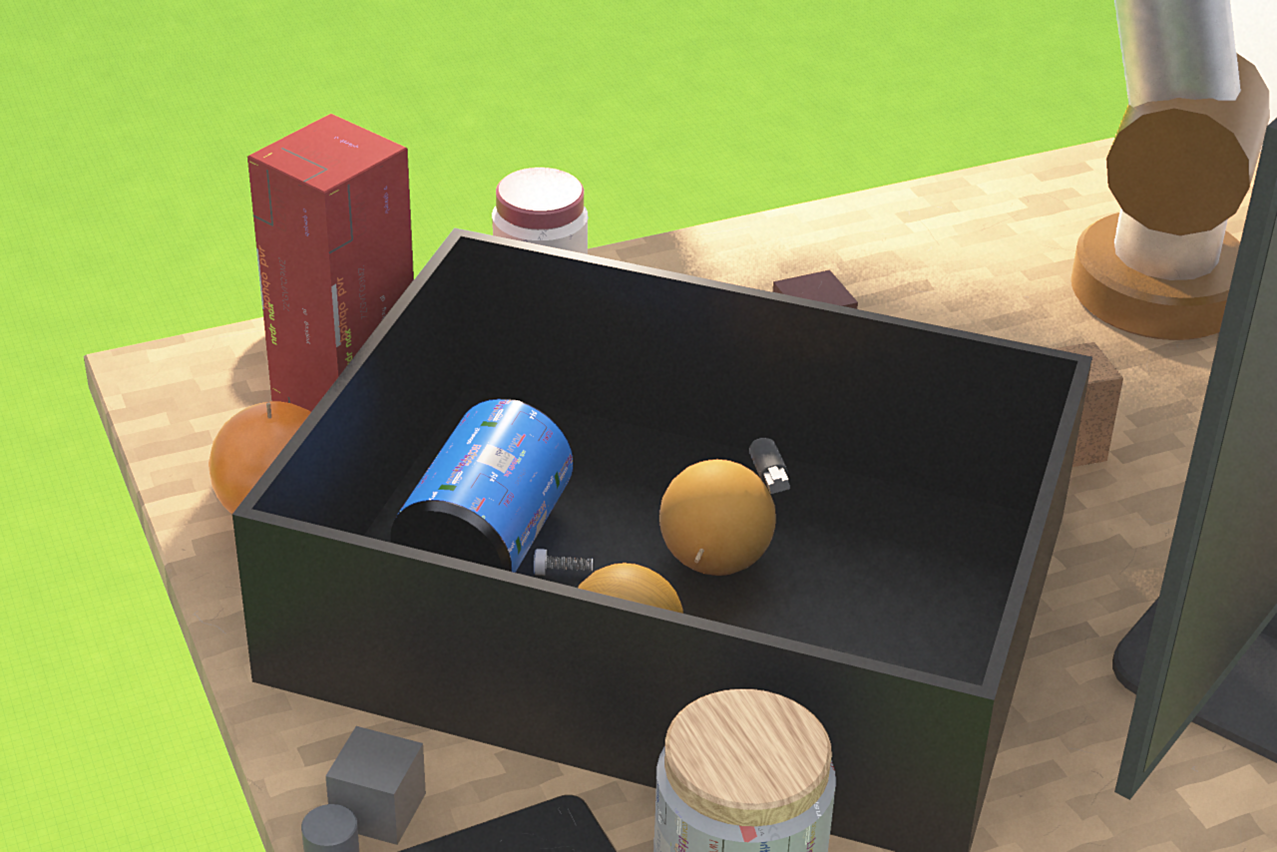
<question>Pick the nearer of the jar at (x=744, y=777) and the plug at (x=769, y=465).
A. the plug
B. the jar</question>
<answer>B</answer>
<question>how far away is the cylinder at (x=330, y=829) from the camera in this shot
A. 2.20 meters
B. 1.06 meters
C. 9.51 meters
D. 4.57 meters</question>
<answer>B</answer>
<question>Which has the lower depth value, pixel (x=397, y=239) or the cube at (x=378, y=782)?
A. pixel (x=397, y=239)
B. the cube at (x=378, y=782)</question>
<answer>B</answer>
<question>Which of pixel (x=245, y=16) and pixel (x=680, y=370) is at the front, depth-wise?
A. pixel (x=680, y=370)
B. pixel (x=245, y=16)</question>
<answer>A</answer>
